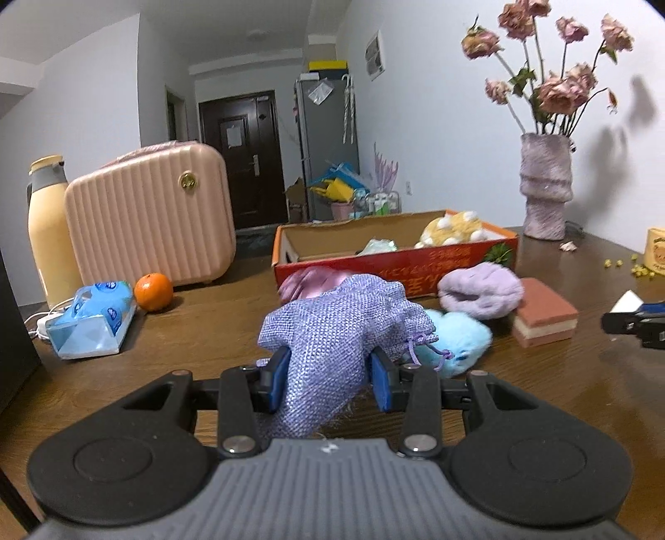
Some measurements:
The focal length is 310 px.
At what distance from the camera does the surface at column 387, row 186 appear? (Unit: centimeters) ~229.3 centimeters.
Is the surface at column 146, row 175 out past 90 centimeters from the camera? No.
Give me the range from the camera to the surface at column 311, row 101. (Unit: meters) ~2.689 meters.
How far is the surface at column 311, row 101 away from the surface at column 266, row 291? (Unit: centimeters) ~282.7 centimeters.
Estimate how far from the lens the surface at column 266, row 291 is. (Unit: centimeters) ~45.9 centimeters.
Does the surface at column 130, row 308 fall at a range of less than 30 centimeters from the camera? No.
